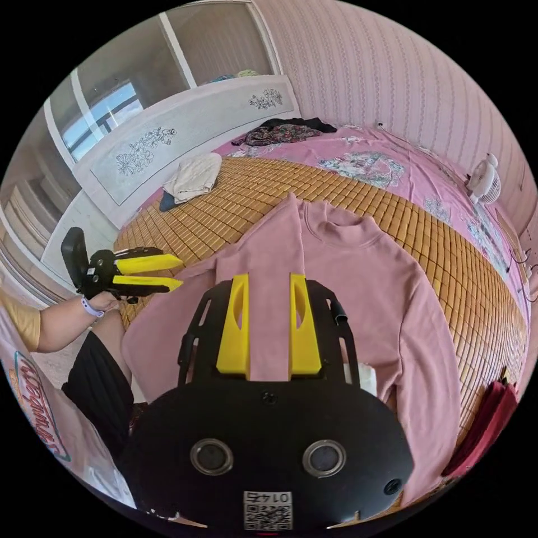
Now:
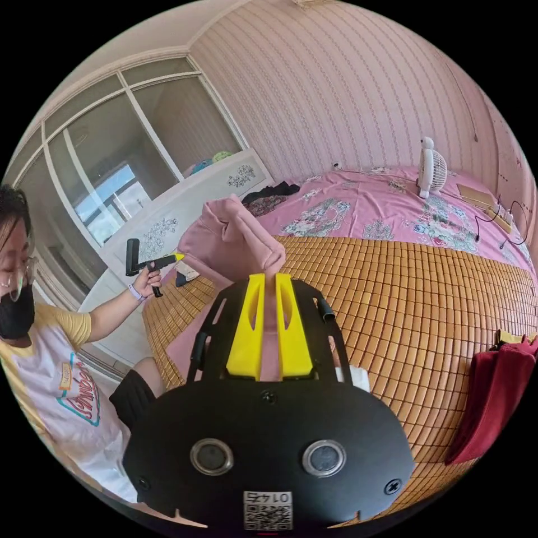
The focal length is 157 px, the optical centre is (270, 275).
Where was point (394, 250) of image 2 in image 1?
[456, 241]
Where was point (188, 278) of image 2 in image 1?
[177, 200]
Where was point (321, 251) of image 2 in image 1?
[380, 204]
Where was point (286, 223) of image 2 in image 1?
[324, 157]
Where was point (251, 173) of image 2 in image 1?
[278, 99]
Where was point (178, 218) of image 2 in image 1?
[178, 129]
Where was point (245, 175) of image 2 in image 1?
[271, 99]
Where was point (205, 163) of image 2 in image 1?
[226, 77]
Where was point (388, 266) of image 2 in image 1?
[451, 255]
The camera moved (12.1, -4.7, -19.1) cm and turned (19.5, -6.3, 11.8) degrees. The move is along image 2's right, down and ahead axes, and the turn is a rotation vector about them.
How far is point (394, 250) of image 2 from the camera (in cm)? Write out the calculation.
In image 1: (456, 241)
Lens distortion: too large to triangulate
Estimated depth ≈ 40.7 cm
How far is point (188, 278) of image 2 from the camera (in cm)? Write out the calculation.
In image 1: (177, 200)
Lens distortion: too large to triangulate
Estimated depth ≈ 80.8 cm
